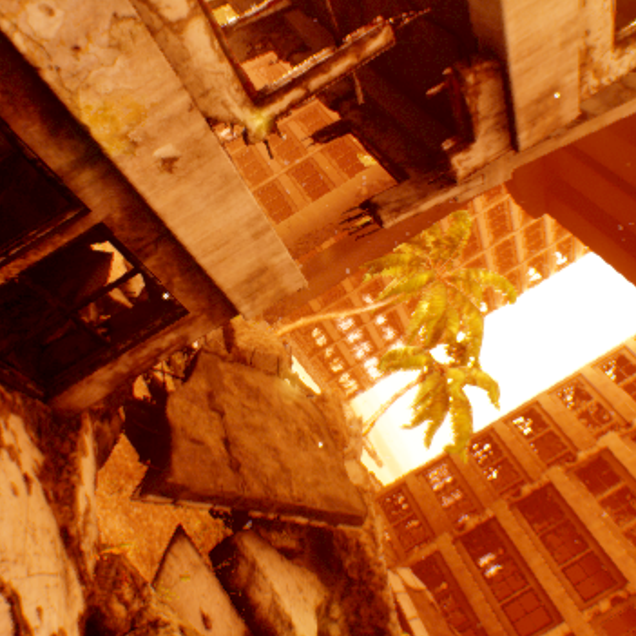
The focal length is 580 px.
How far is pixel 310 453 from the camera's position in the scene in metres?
9.07

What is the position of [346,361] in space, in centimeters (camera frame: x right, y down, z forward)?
(242, 356, 5406)

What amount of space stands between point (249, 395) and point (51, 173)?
574 centimetres

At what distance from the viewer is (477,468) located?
116ft

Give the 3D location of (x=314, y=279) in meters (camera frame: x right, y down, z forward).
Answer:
(-0.24, -1.82, 25.70)

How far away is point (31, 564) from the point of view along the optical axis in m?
3.87

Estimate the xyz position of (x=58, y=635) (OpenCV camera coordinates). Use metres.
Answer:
(-1.72, 2.04, 4.02)

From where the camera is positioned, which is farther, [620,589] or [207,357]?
[620,589]

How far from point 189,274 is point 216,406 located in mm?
3574

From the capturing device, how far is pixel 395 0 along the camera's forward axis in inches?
232

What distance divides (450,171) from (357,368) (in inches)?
1996

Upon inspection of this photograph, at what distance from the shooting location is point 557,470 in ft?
95.2

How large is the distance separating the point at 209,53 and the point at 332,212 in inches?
784

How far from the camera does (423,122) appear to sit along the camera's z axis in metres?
6.55

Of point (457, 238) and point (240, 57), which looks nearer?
point (240, 57)

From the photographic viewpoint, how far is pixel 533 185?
2715 centimetres

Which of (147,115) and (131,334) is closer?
(147,115)

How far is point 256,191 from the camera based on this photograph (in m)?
41.7

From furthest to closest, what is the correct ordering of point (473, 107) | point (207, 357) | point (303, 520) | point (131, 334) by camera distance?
point (207, 357) > point (303, 520) > point (131, 334) > point (473, 107)

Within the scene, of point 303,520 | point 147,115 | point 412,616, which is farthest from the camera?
point 412,616

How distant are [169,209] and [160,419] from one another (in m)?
3.94

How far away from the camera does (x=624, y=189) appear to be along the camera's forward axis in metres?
22.2

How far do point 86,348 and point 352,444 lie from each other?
12.3 metres
